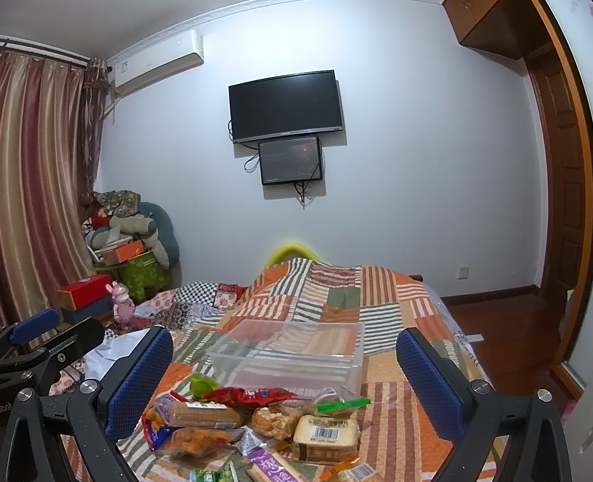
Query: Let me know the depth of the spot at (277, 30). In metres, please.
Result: 1.486 metres.
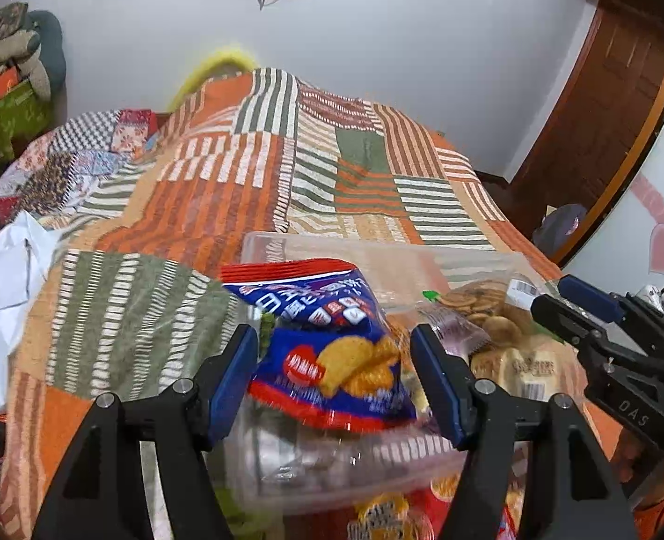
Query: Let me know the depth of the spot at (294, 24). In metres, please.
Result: 0.902 metres.
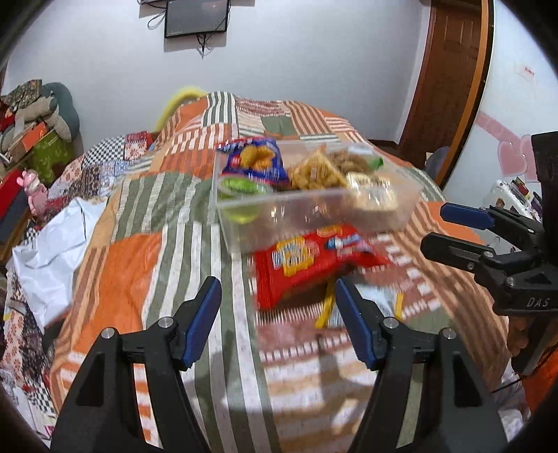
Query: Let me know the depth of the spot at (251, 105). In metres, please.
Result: 0.652 metres.
